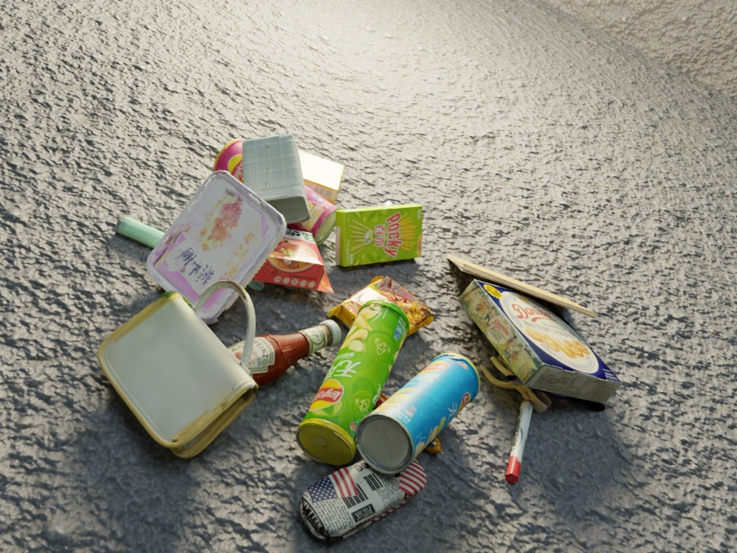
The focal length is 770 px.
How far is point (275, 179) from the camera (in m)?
1.090
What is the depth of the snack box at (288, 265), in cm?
110.0
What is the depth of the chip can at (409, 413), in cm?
90.8
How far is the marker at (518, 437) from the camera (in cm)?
99.5
